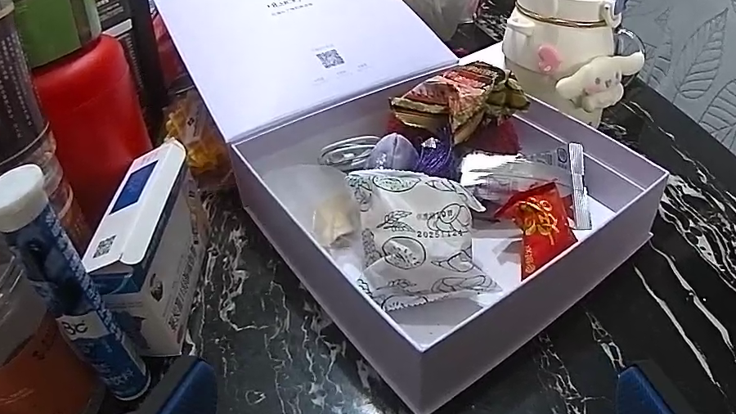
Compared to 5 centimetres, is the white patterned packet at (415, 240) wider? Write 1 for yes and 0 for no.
1

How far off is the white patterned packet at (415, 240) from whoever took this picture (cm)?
~26.7 centimetres

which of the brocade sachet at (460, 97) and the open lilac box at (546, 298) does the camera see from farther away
the brocade sachet

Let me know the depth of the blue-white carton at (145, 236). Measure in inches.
~9.5 inches

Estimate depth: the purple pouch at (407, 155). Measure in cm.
~32.4 centimetres

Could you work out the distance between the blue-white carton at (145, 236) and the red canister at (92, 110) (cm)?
~10.3 centimetres

